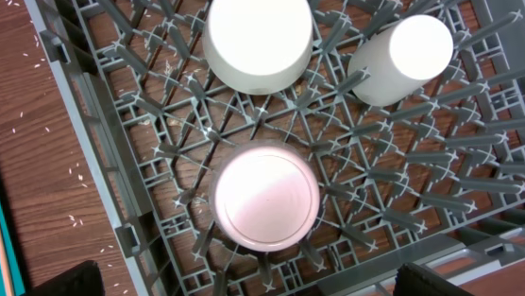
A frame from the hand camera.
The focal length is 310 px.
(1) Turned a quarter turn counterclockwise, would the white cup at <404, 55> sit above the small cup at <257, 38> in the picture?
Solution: yes
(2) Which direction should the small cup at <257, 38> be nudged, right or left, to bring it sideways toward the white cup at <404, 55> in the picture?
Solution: right
